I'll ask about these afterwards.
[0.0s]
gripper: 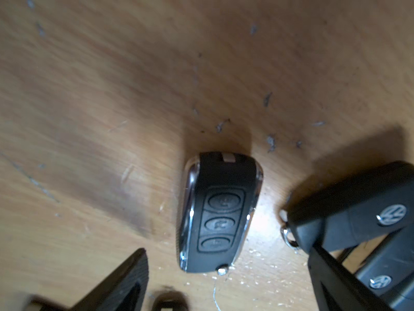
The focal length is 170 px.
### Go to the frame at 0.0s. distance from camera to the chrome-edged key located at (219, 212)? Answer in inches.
2.9 inches.

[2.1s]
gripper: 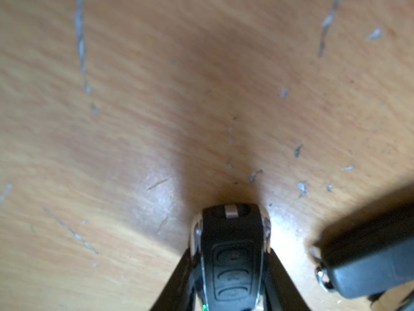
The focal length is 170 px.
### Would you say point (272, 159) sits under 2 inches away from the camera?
No.

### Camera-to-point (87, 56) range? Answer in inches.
2.6 inches.

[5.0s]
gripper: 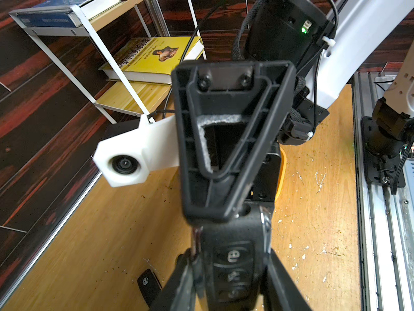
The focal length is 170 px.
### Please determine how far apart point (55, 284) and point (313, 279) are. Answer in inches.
22.2 inches.

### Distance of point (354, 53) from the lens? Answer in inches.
6.6 inches.

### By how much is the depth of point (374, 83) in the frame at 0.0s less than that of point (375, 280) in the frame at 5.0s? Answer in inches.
8.2 inches.

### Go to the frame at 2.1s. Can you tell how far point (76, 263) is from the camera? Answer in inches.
4.0 inches.

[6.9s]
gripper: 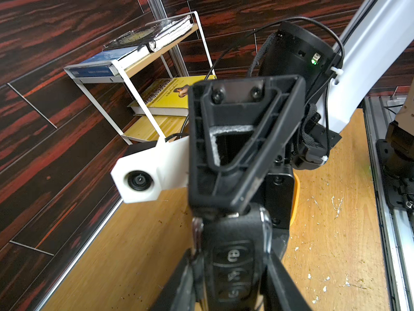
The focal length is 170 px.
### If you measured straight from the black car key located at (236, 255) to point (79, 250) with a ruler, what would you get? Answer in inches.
25.1 inches.

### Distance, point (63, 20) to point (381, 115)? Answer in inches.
35.5 inches.

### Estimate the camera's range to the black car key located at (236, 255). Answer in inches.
2.9 inches.

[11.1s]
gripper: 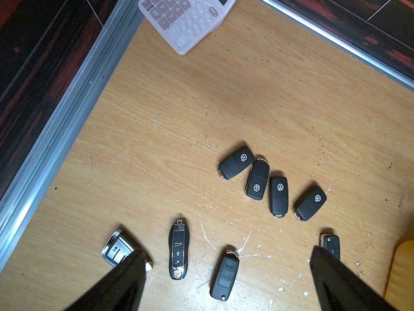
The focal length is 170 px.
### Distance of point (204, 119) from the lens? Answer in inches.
12.8 inches.

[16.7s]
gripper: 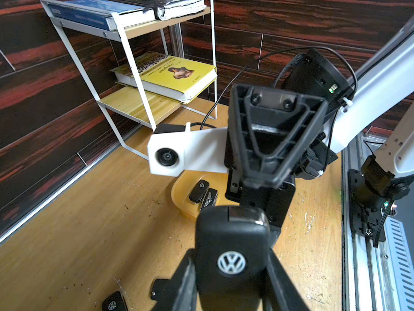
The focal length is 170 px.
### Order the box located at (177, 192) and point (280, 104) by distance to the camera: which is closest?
Point (280, 104).

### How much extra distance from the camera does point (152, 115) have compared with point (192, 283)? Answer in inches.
13.7 inches.

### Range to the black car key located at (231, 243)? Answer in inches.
2.8 inches.

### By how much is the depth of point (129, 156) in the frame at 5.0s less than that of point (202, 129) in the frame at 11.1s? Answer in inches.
7.5 inches.

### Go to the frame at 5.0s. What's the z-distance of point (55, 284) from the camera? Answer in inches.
17.2 inches.

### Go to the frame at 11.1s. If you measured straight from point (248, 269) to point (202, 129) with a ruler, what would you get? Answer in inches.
9.6 inches.

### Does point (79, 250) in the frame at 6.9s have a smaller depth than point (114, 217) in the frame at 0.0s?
No.

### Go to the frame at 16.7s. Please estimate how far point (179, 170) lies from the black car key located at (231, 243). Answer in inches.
4.1 inches.

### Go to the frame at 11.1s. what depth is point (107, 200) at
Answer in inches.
11.8 inches.

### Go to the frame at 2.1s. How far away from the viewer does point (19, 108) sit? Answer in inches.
2.9 inches.

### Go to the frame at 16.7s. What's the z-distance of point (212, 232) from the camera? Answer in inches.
2.8 inches.

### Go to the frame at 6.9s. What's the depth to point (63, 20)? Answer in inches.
18.1 inches.

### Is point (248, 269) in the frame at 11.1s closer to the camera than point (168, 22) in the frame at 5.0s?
Yes.

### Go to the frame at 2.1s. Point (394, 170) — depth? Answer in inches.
2.9 inches.

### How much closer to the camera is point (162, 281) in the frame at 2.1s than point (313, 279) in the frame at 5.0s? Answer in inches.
7.8 inches.

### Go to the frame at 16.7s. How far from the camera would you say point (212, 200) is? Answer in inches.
17.4 inches.

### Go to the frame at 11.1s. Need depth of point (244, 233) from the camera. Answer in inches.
11.8 inches.

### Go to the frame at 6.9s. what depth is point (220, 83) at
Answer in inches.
3.3 inches.

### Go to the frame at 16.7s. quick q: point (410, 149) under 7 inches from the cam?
No.

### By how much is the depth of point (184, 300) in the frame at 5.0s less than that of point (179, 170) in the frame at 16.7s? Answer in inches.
4.0 inches.

